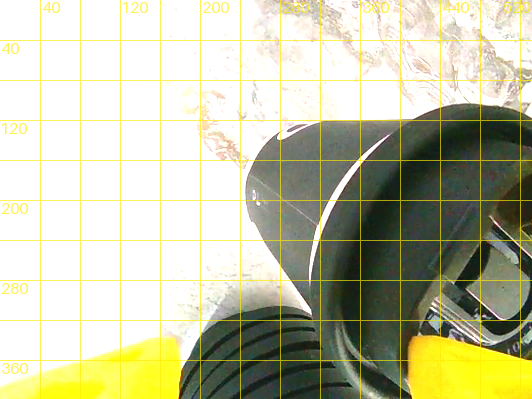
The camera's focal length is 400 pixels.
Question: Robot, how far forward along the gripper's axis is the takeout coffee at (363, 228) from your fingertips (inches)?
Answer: 0.5 in

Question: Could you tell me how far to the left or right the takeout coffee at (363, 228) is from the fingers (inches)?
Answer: 0.6 in to the right

